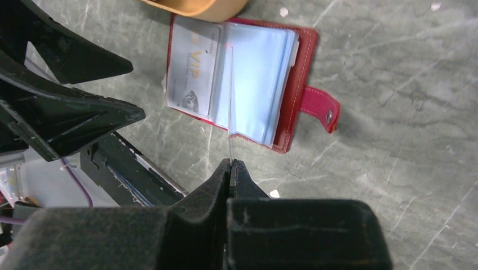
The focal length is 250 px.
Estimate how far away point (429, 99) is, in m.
0.15
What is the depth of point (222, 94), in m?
0.23
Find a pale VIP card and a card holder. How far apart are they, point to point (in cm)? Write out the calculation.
Pale VIP card: at (194, 39), depth ≈ 24.2 cm
Card holder: at (279, 109), depth ≈ 20.4 cm
Difference in the image plane ≈ 10.8 cm
Depth difference = 24.2 - 20.4 = 3.8 cm
Distance = sqrt(difference in the image plane^2 + depth difference^2) = sqrt(10.8^2 + 3.8^2) = 11.4 cm
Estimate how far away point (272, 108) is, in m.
0.20
